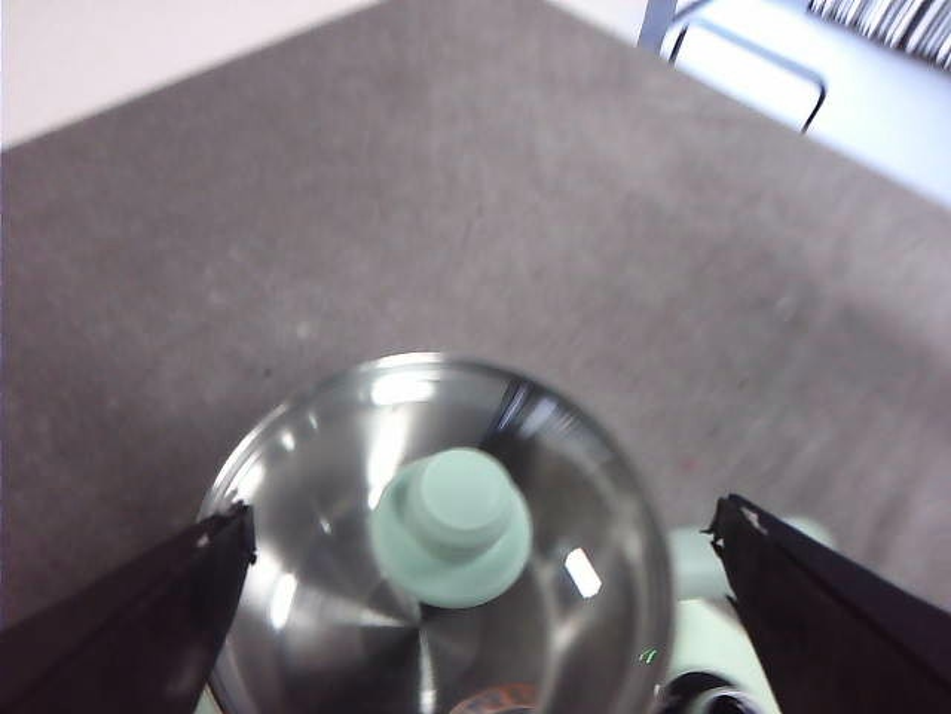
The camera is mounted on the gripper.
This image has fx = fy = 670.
**Would a 8 cm advance of the TCP along its approach vector fall short of the lid at <375, 432>? Write 1 for yes and 0 for no.**
1

**How far is the lid at <375, 432> displaced sideways from the gripper fingers (centimetres)? Positive means right.**
-4.3

